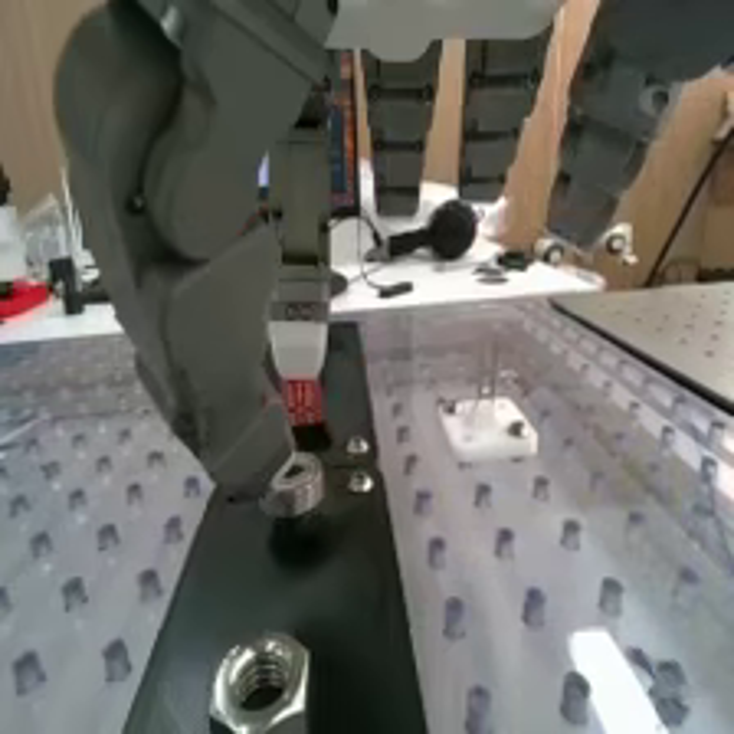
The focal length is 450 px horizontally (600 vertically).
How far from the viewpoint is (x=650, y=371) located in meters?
0.269

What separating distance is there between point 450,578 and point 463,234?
874 millimetres

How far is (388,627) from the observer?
0.120 metres

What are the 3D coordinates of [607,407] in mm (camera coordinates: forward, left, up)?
(234, -123, -17)

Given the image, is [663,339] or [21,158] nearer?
[663,339]

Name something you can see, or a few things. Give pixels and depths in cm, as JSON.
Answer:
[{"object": "bearing", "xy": [296, 486], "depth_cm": 14.5}, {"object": "hex nut", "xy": [263, 679], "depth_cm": 9.5}]

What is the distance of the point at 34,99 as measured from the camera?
2385 millimetres

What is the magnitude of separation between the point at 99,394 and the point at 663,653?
1.007 feet

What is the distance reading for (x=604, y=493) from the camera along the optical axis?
17.6 centimetres

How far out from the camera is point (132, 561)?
0.158 m

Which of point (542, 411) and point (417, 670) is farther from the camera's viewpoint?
point (542, 411)

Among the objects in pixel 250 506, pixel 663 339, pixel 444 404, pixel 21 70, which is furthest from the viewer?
pixel 21 70

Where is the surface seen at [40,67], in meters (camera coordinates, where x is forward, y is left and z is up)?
(2.365, 1.754, 1.192)

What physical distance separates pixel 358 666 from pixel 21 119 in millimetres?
3137

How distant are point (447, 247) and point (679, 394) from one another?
756mm

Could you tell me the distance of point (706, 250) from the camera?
8.814 feet

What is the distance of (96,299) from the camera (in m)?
0.842

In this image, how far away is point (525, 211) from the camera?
2.478m
